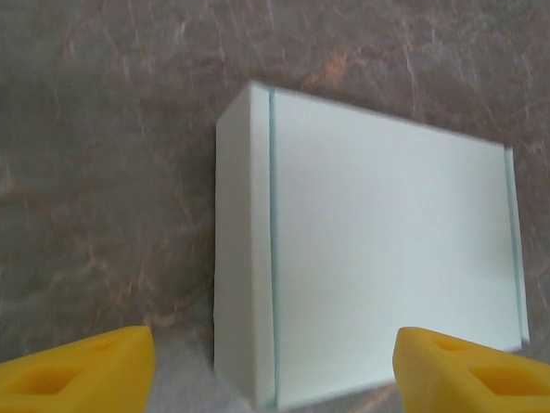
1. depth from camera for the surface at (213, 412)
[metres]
0.141 metres
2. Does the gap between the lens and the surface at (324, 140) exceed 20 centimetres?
No
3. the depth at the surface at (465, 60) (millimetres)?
258 millimetres
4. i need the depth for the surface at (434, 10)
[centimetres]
24.6 centimetres
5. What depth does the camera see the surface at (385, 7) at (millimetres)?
221 millimetres
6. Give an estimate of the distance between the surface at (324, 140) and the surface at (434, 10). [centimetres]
18.1 centimetres
